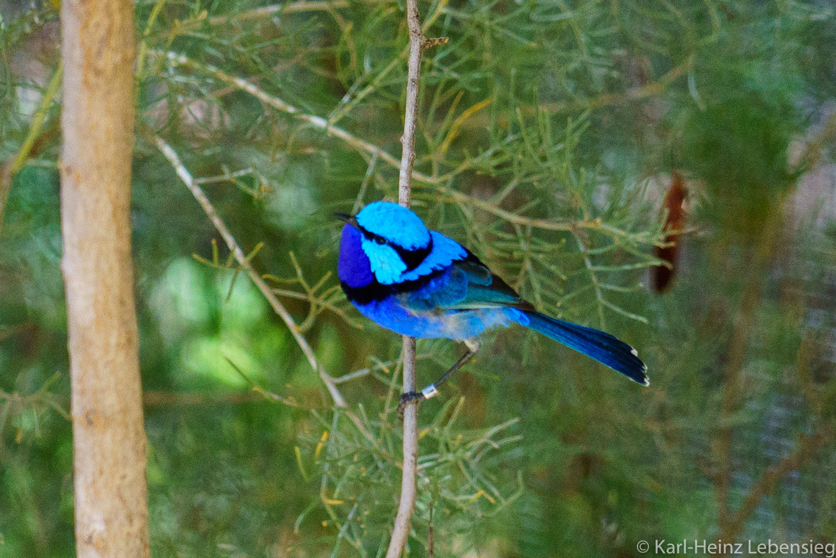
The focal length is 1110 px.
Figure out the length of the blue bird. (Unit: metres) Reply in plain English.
Roughly 0.122 m.
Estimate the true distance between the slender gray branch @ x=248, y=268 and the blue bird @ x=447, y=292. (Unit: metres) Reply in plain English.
Around 0.074 m.
